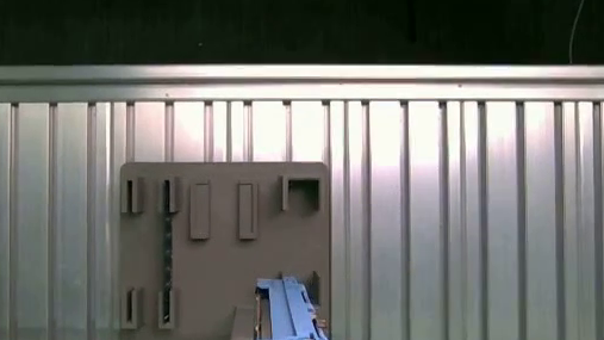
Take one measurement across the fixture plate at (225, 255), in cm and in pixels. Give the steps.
Actual size ≈ 21.0 cm
Opposite edges: (118, 274), (330, 274)
Apparent size = 330 - 118 = 212 px
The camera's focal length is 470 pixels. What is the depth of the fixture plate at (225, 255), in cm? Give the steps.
Depth = focal length * actual size / apparent size = 470 * 21.0 / 212 = 46.6 cm
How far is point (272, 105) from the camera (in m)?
0.476
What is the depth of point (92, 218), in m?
0.473
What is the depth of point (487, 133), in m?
0.477
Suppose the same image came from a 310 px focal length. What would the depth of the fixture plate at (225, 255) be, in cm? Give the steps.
Depth = focal length * actual size / apparent size = 310 * 21.0 / 212 = 30.7 cm
